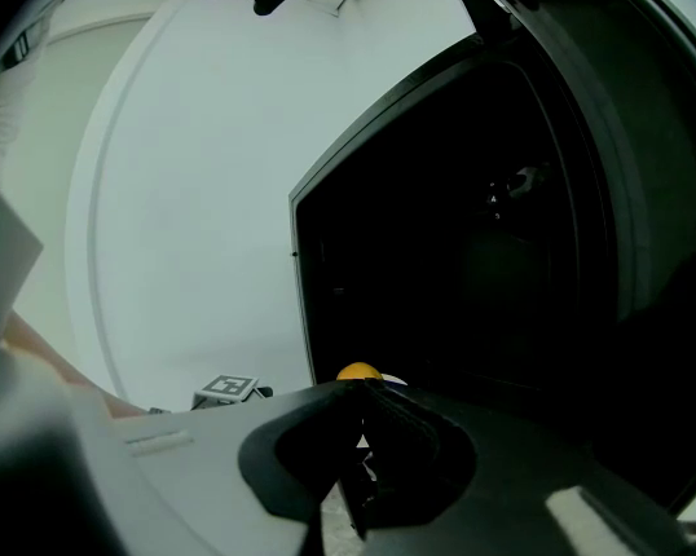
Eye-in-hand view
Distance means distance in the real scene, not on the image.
[INFO] the point at (x=208, y=150) / the point at (x=274, y=215) distance: 280 millimetres
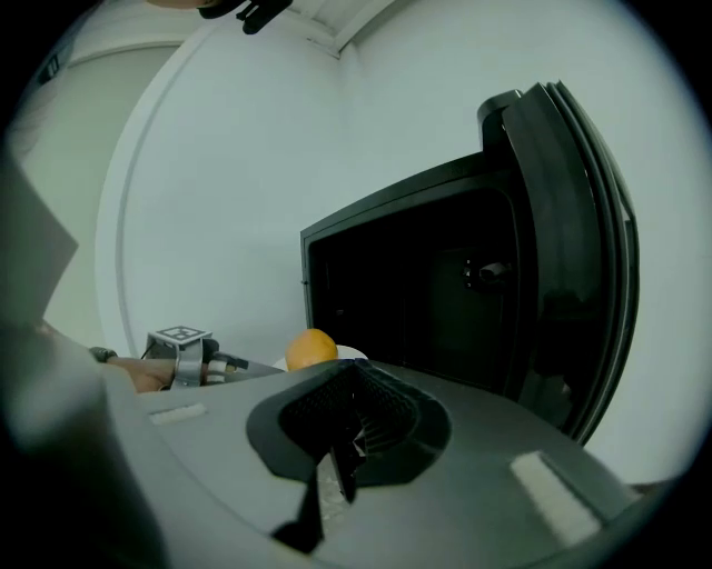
[INFO] the point at (x=229, y=153) / the point at (x=306, y=200) distance: 329 millimetres
